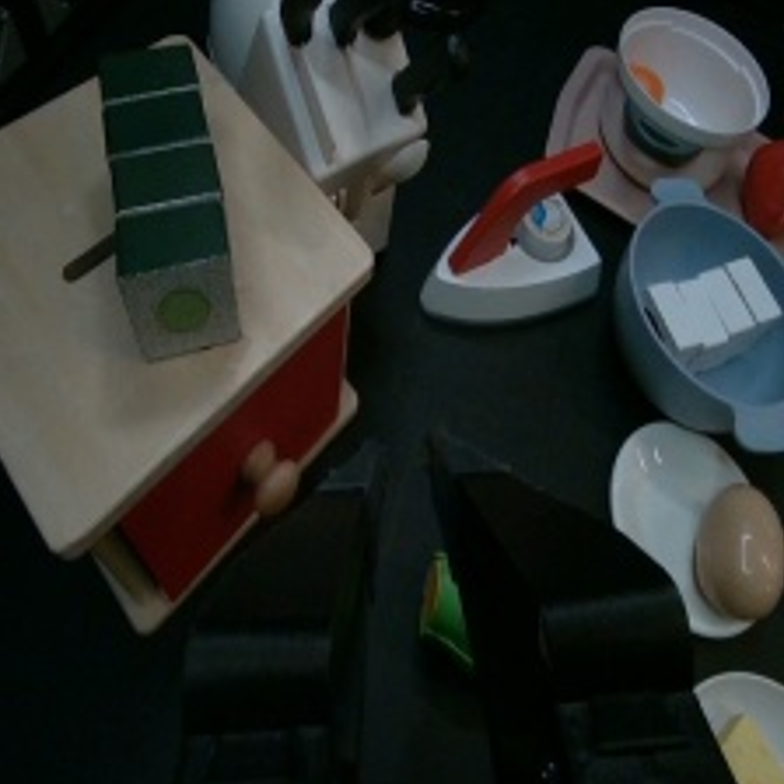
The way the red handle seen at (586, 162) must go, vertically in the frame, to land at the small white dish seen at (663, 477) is down.
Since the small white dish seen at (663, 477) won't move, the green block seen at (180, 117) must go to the right in the image to meet it.
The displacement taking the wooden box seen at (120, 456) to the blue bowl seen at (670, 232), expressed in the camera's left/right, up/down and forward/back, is 29.7 cm right, 9.9 cm up and 19.7 cm forward.
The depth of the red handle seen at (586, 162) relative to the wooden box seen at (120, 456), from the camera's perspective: farther.
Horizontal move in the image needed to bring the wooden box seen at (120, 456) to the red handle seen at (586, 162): right.
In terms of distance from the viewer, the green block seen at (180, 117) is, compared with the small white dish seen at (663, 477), closer.
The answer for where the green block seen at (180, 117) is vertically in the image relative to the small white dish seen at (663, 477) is up.
